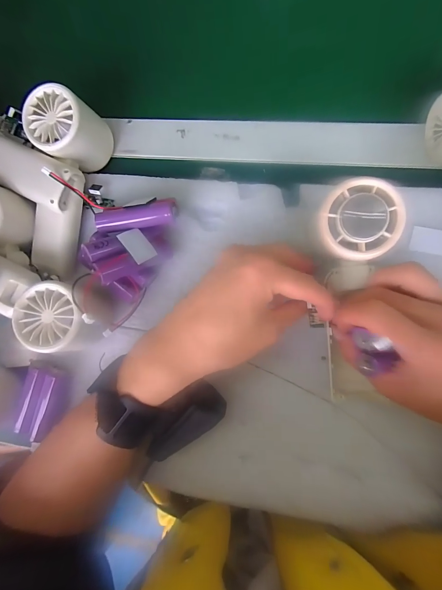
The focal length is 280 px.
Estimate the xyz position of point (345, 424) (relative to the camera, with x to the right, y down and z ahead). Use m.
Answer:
(0.103, 0.107, 0.231)

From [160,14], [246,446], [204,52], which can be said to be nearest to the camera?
[246,446]

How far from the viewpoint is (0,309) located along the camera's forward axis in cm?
23.2

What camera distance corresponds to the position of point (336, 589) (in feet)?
0.552

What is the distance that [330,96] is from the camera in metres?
0.532

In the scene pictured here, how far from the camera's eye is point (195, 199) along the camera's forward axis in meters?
0.264

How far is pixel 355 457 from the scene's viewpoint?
0.226 m

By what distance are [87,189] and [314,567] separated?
34.8cm

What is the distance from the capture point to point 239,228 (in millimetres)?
255

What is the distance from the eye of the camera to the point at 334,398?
22.5 centimetres

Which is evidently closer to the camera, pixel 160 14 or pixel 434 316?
pixel 434 316

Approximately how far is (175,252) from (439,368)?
210 mm

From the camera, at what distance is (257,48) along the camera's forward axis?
517mm

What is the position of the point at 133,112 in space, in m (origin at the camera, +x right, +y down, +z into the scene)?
(-0.163, -0.338, 0.517)

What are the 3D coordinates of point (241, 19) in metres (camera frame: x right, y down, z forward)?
(0.036, -0.486, 0.491)

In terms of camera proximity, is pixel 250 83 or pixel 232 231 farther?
pixel 250 83

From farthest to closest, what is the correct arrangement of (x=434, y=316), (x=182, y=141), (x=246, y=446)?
(x=182, y=141), (x=246, y=446), (x=434, y=316)

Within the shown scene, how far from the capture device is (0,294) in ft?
0.751

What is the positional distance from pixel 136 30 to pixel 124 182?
1.243 ft

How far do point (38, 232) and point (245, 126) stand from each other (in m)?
0.222

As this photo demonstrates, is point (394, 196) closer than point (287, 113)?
Yes

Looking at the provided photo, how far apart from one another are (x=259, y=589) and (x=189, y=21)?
737mm

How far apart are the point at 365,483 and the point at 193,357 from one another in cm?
18.0
